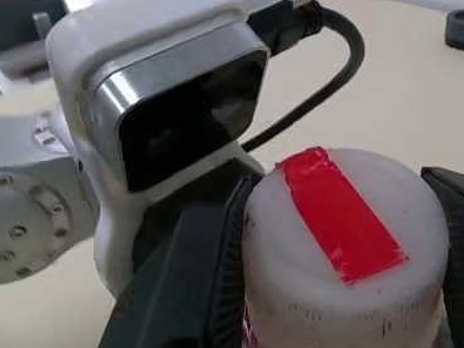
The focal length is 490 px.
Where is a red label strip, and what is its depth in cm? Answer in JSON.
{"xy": [358, 246], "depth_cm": 8.1}
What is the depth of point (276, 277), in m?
0.082
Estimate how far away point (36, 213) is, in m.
0.200
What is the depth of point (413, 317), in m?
0.080
